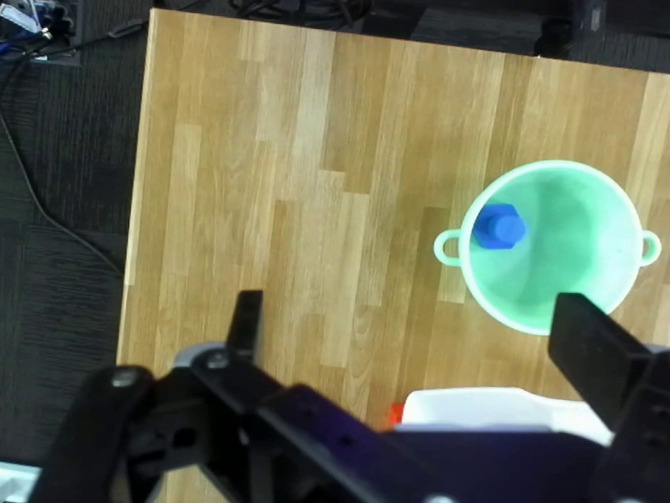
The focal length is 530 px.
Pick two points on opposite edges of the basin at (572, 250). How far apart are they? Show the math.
True size ≈ 15.7 cm
Opposite edges: (484, 310), (618, 185)
Apparent size = √((618 - 484)² + (310 - 185)²) = 183 px
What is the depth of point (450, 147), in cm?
52.2
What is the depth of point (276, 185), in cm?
53.7
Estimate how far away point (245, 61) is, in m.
0.524
